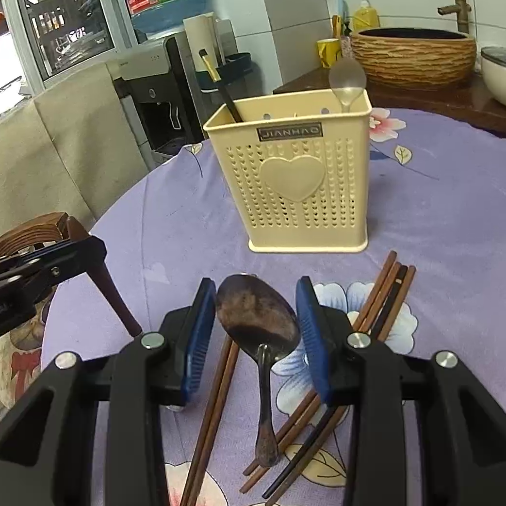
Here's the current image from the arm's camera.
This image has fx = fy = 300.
The cream perforated utensil holder — how wide is it in reality, in meters? Number only. 0.129
Please report the distance between the lens and the dark metal spoon. [meters] Number only. 0.110
Give me the range from the camera to the cream perforated utensil holder. [meters] Number only. 0.260
